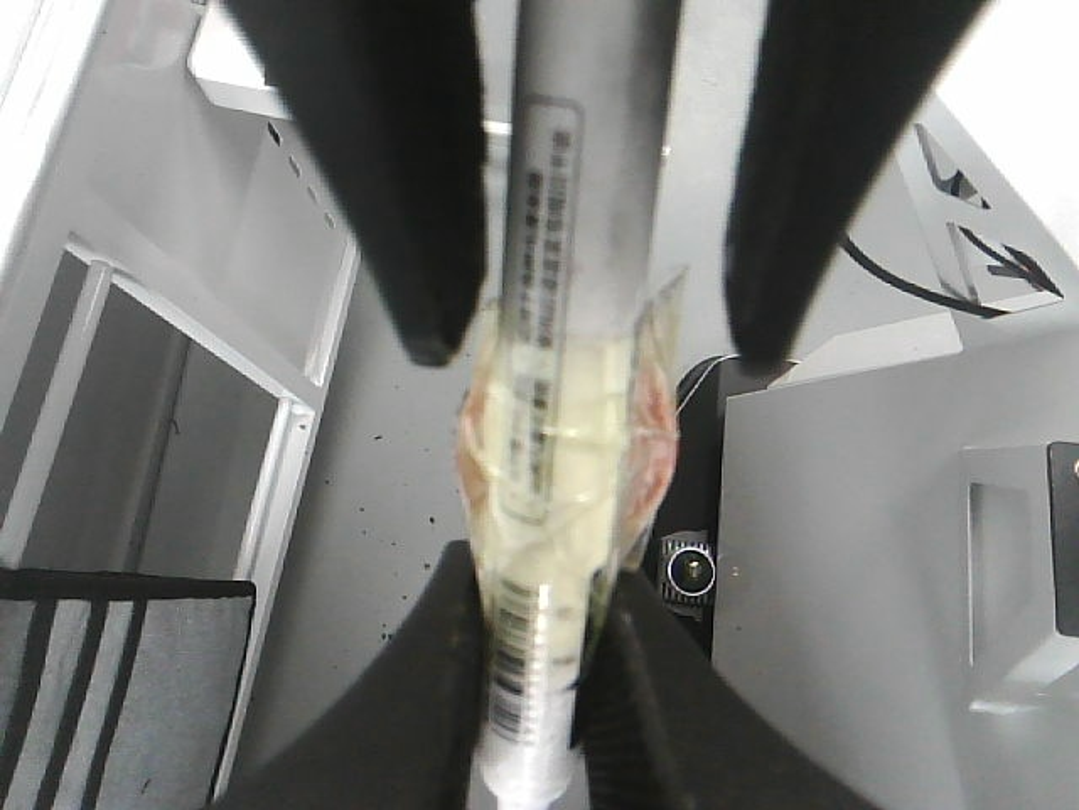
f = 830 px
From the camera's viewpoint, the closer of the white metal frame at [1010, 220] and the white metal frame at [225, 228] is the white metal frame at [1010, 220].
